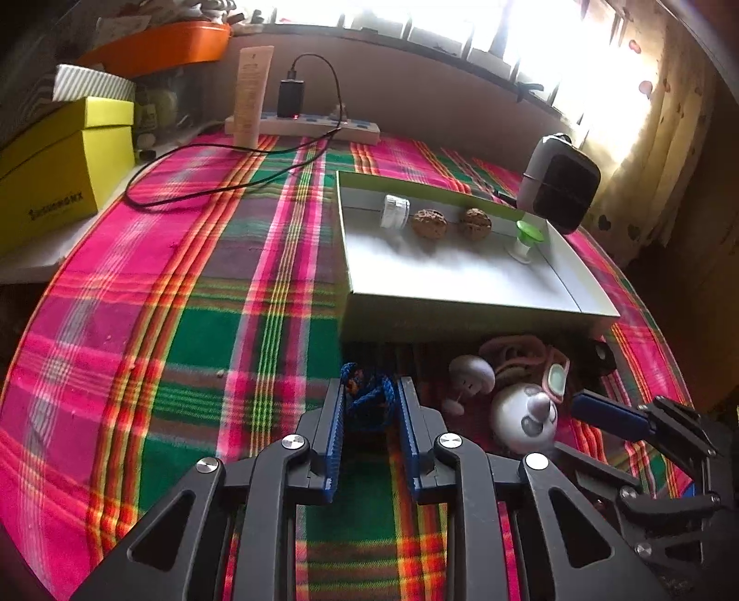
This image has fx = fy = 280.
The camera sees the small white jar near [394, 211] at a depth of 20.9 cm.
Weighing the cream tube near [251, 95] against the white round case near [524, 419] for camera distance, the nearer is the white round case.
Out of pixel [438, 251] and the plaid cloth near [184, 301], closest to the camera is the plaid cloth near [184, 301].
The camera sees the green-topped stand near [528, 238] at a depth of 23.4 cm.
Relative to the camera, the green-edged white tray near [462, 319] sits at a depth of 14.4 cm.
The picture puts pixel [403, 78] at a depth of 43.5 cm.
